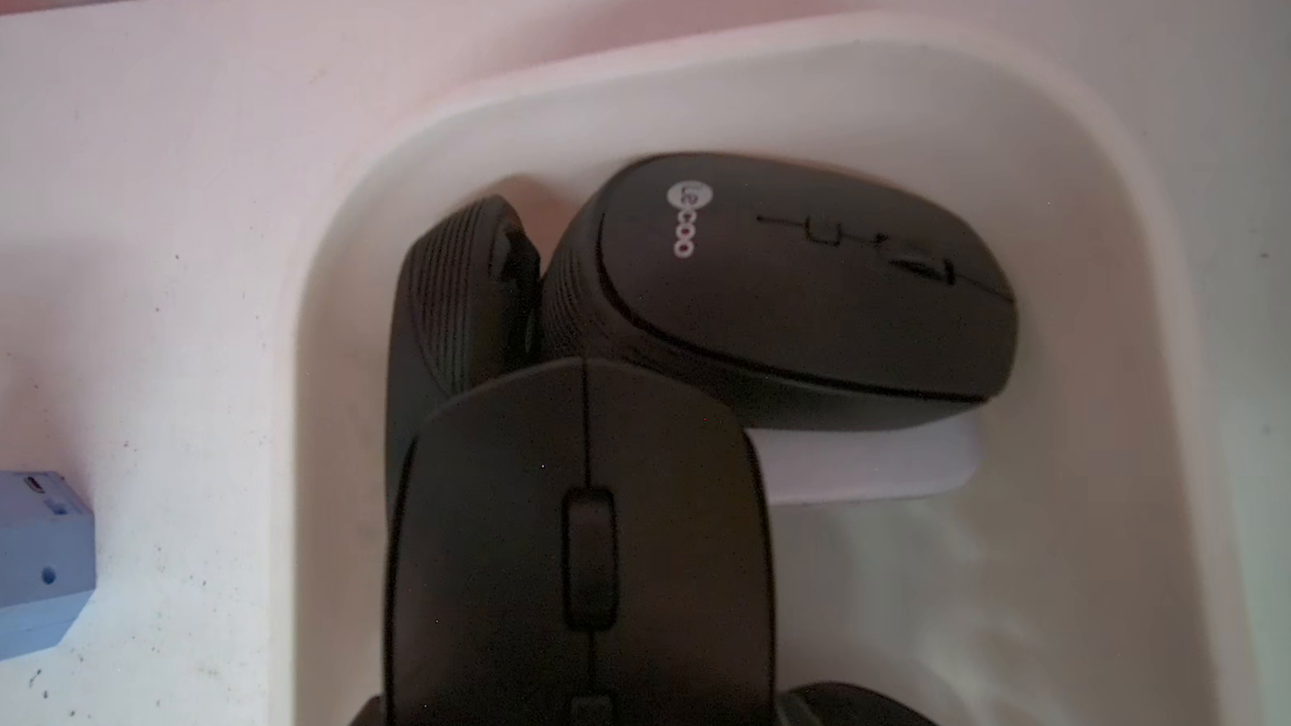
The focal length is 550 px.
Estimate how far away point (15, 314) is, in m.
0.214
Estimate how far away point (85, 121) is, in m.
0.219
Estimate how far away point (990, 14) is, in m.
0.166
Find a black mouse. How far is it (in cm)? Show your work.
Position in the image: (784, 283)
Endpoints: (557, 250), (1015, 345)
Apparent span = sqrt((1015 - 557)^2 + (345 - 250)^2) = 468 px
Physical span ≈ 9.3 cm
Depth = focal length * physical span / apparent span = 550 * 9.3 / 468 = 10.9 cm
